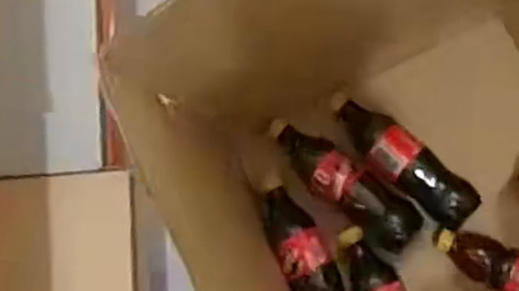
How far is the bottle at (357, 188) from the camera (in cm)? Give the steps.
Opposite edges: (273, 125), (412, 242)
Actual span ≈ 21.2 cm
Span in pixels = √((412 - 273)² + (242 - 125)²) = 182 px
Focal length ≈ 790 px
Depth = focal length × actual span / span in pixels = 790 × 21.2 / 182 = 92.0 cm
